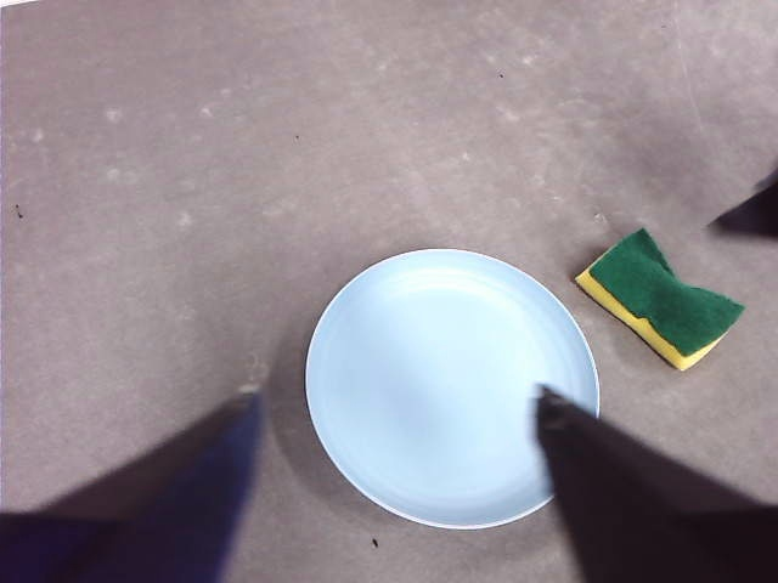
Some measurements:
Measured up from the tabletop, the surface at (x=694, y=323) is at 0.035 m.
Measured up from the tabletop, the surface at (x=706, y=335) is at 0.034 m.
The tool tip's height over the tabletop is 0.245 m.
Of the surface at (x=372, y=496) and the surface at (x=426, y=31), the surface at (x=372, y=496) is higher.
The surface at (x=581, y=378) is 0.016 m above the tabletop.
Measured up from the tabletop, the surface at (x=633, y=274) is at 0.032 m.
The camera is 0.373 m above the tabletop.
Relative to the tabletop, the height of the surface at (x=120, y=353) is 0.000 m.
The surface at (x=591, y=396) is 0.017 m above the tabletop.
